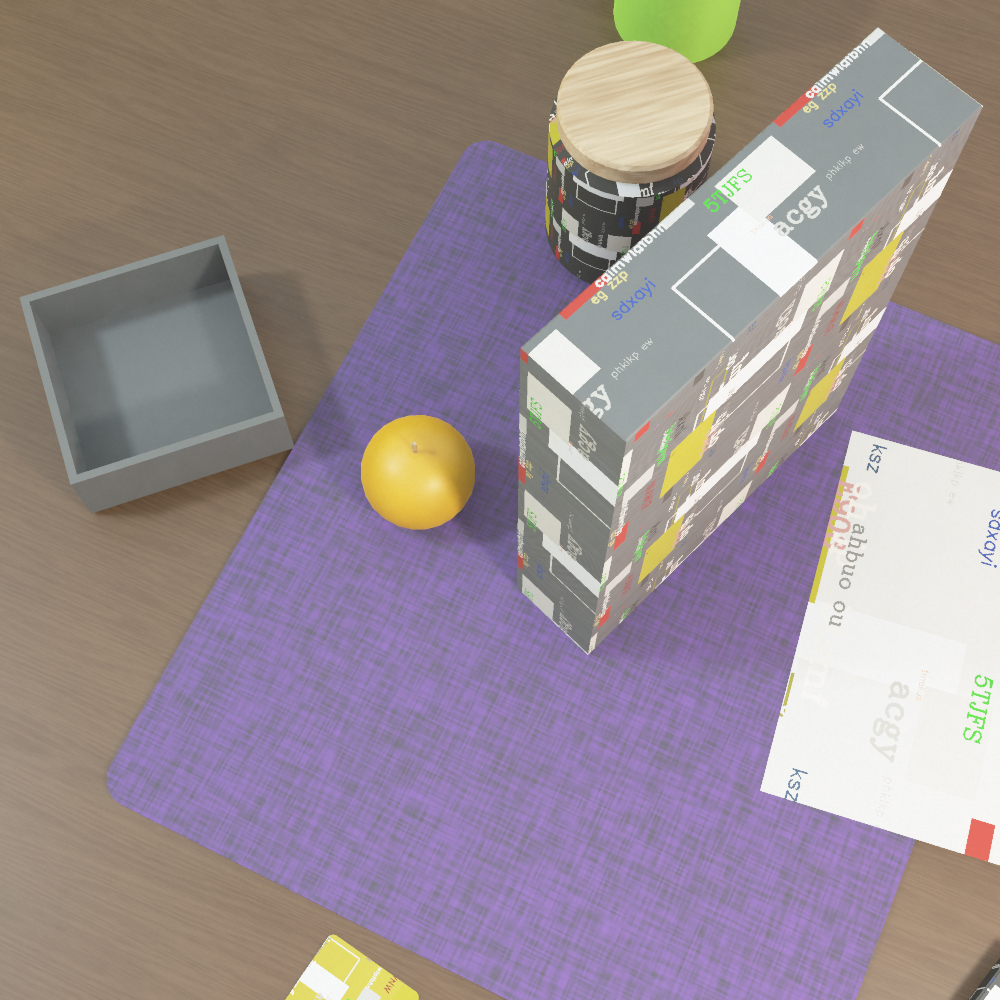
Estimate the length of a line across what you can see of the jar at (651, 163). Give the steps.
Real size: about 8.4 cm
Opposite edges: (548, 159), (708, 166)
Size in pixels = sqrt((708 - 548)^2 + (166 - 159)^2) = 160 px
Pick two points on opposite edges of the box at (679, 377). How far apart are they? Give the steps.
Real size: about 28.1 cm
Opposite edges: (518, 537), (966, 95)
Size in pixels = sqrt((966 - 518)^2 + (537 - 95)^2) = 629 px
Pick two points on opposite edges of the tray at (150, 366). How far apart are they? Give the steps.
Real size: about 12.5 cm
Opposite edges: (118, 267), (187, 481)
Size in pixels = sqrt((187 - 118)^2 + (481 - 267)^2) = 225 px
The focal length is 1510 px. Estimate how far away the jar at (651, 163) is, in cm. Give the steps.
Depth = focal length * real size / size in pixels = 1510 * 8.4 / 160 = 79.3 cm
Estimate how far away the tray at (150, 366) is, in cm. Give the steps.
Depth = focal length * real size / size in pixels = 1510 * 12.5 / 225 = 83.9 cm
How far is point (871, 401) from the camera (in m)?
0.848
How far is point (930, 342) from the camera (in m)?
0.861
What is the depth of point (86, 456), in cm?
83.5
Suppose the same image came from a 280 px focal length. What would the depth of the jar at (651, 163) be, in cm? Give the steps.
Depth = focal length * real size / size in pixels = 280 * 8.4 / 160 = 14.7 cm
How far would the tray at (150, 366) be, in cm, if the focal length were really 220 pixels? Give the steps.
Depth = focal length * real size / size in pixels = 220 * 12.5 / 225 = 12.2 cm
